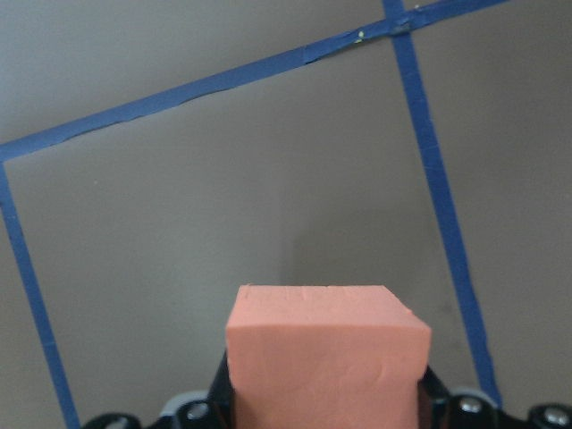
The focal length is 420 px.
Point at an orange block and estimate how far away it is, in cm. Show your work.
Pixel: (324, 357)
Endpoints: (228, 357), (427, 357)
Span in the image = 427 - 228 = 199 px
Physical span: about 6.1 cm
Distance from the camera = focal length * physical span / span in the image = 420 * 6.1 / 199 = 12.9 cm
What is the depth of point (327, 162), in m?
0.220
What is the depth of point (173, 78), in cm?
23.0
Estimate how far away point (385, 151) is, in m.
0.216
